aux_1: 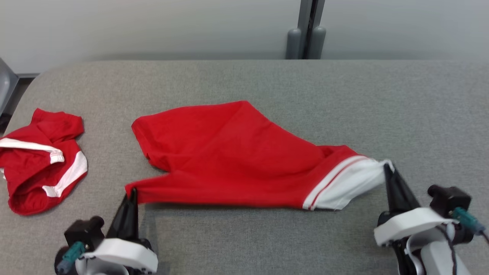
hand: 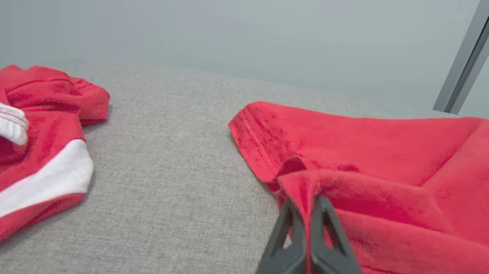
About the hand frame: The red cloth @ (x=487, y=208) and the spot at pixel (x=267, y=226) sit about one hundred thirty-nine millimetres from each other.
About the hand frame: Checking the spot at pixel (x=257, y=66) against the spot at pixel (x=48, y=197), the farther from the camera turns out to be the spot at pixel (x=257, y=66).
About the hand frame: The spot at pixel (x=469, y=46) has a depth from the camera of five hundred ninety-six millimetres.
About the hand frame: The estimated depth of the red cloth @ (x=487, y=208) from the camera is one hundred seventy-three millimetres.
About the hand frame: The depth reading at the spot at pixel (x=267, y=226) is one hundred ninety-seven millimetres.
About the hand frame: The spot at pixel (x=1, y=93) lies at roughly two hundred forty-five millimetres from the camera.
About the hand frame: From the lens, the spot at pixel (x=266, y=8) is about six hundred forty-two millimetres away.
